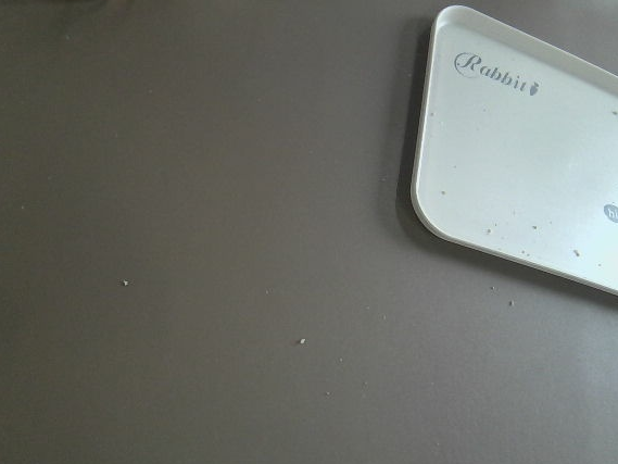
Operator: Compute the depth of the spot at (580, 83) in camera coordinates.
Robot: Close to 48.0 centimeters.
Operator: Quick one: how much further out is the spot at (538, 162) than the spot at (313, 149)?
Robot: The spot at (538, 162) is farther by 6.6 centimeters.
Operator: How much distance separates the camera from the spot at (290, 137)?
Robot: It's roughly 36.0 centimeters from the lens.
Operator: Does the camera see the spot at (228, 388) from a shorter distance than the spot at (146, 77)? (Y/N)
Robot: Y.
